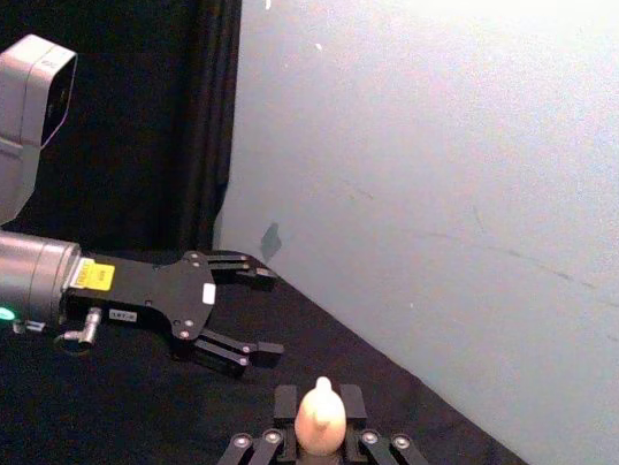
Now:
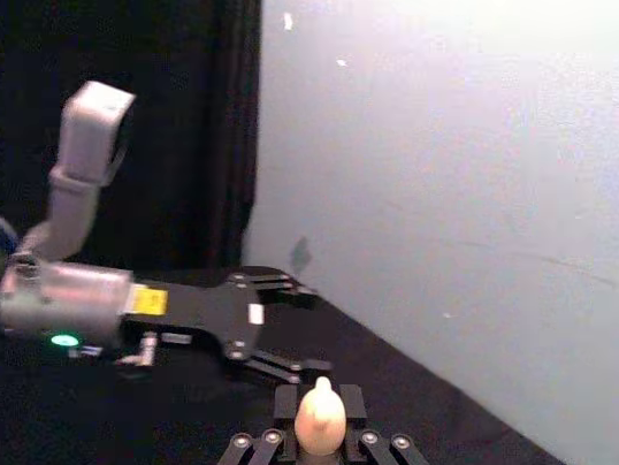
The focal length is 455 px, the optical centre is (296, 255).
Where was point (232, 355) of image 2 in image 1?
[181, 334]
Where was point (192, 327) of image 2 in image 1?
[140, 304]
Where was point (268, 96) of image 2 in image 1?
[246, 77]
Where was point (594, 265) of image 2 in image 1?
[555, 260]
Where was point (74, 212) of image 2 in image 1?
[10, 176]
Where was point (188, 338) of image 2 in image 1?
[135, 316]
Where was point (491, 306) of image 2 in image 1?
[455, 298]
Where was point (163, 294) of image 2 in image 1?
[111, 269]
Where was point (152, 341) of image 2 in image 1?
[96, 317]
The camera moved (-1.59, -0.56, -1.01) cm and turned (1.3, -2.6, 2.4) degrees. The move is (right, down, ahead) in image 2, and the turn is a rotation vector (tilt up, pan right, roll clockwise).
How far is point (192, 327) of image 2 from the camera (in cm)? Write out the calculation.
Same point in image 1: (140, 304)
Lens distortion: small
With the camera's turn undone = (140, 304) rotated by (-1.3, 2.6, -2.4) degrees = (165, 320)
Parallax in x = 165 − 192 = -27 px
Pixels from centre = 165 − 296 = -131 px
Depth = (focal length × move right − pixels from centre × move ahead) / parallax = (455 × (-1.59) − (-131) × (-1.01)) / (-27) = (-723.45 − 132.31) / (-27) = -855.76 / (-27) = 31.7 cm
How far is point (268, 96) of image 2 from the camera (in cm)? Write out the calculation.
Same point in image 1: (246, 77)
Lens distortion: small
With the camera's turn undone = (246, 77) rotated by (-1.3, 2.6, -2.4) degrees = (260, 91)
Parallax in x = 260 − 268 = -8 px, too small to triangulate
Depth by eye ≈ 88.5 cm
